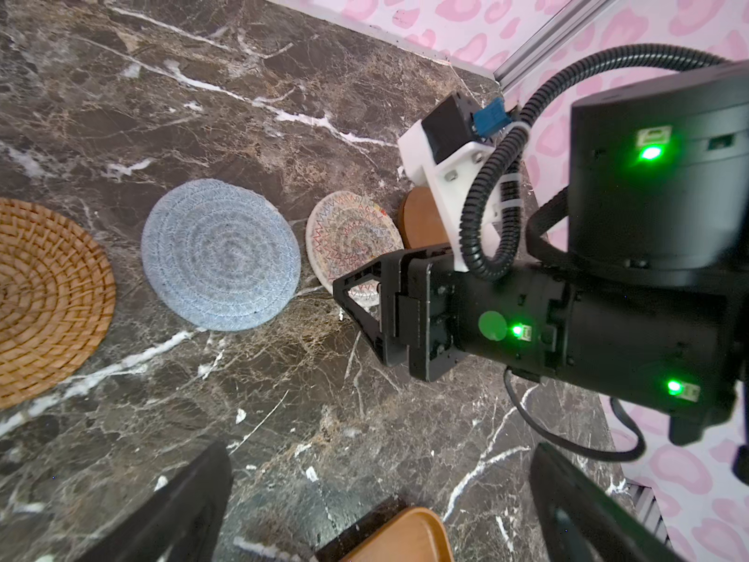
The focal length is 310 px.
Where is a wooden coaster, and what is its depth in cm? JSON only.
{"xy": [25, 270], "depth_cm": 17.2}
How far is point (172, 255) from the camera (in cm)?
21.2
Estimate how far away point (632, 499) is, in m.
0.53
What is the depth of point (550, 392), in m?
0.43
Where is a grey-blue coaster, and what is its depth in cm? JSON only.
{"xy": [219, 247], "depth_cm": 22.9}
